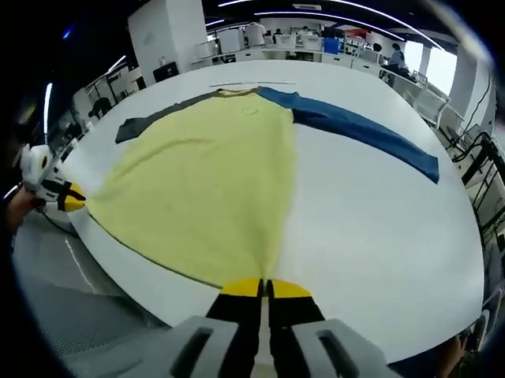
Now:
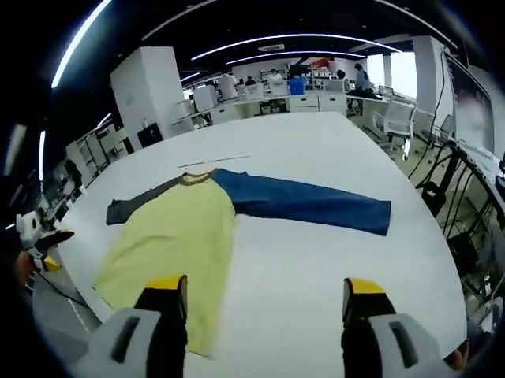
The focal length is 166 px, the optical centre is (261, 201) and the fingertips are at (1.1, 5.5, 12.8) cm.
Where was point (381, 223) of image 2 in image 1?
[431, 171]
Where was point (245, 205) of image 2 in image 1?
[304, 115]
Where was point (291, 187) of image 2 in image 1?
[349, 114]
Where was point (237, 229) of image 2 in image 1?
[297, 135]
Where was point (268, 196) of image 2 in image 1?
[327, 114]
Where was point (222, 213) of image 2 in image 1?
[279, 117]
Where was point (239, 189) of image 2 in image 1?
[292, 104]
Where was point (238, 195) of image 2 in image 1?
[293, 108]
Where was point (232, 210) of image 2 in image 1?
[290, 116]
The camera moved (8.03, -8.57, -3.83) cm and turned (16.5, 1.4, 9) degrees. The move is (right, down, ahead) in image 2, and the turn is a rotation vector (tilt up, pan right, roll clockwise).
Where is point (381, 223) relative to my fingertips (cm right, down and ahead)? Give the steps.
Match in image 1: (431, 171)
Lens distortion: too large to triangulate
Depth ≈ 23.4 cm
Right of the camera ≈ 20.9 cm
Down from the camera ≈ 3.9 cm
From the fingertips = (right, down, depth) − fingertips = (20.9, 3.9, 23.4) − (1.1, 5.5, 12.8) = (19.8, -1.6, 10.6) cm
Between the fingers? no
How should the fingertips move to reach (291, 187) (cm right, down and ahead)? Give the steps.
Match in image 1: (349, 114)
Lens distortion: too large to triangulate
Depth ≈ 34.9 cm
Right of the camera = (x − centre x) × depth / focal length = (291 − 261) × 34.9 / 166 = 6.3 cm
Down from the camera = (y − centre y) × depth / focal length = (187 − 201) × 34.9 / 166 = -2.9 cm
From the fingertips = (right, down, depth) − fingertips = (6.3, -2.9, 34.9) − (1.1, 5.5, 12.8) = (5.2, -8.4, 22.1) cm
Between the fingers? no
